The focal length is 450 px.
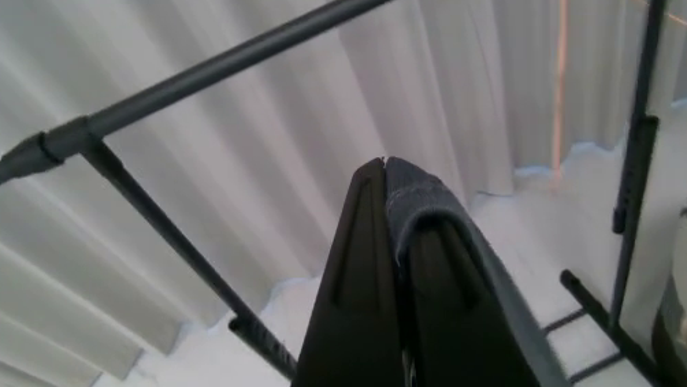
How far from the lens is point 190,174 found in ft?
4.134

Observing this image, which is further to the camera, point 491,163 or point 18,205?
point 491,163

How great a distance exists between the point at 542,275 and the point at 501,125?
1.589 ft

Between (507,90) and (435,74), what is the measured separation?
0.873 feet

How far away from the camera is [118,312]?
145.7cm

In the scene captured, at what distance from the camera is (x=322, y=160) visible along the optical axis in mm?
1323

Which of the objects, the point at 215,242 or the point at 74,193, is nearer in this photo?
the point at 74,193

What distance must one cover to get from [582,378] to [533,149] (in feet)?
2.516

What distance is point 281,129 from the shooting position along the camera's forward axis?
1.217m

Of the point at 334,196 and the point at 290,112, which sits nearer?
the point at 290,112

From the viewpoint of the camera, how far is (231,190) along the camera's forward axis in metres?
1.323

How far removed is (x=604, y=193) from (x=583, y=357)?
23.36 inches

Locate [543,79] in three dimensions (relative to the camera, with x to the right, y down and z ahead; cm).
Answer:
(61.7, -34.9, 135.1)

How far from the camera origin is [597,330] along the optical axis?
120.8 centimetres

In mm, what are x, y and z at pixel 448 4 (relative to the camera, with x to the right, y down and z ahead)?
(265, -478, 1112)

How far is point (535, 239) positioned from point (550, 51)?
0.597 metres

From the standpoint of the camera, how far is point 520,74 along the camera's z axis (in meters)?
1.318

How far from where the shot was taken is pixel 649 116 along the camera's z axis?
0.682m

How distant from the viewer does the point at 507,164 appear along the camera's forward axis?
1.492 m

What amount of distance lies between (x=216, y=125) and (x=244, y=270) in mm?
582

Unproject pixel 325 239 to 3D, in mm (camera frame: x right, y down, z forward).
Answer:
(-64, 164, 1570)
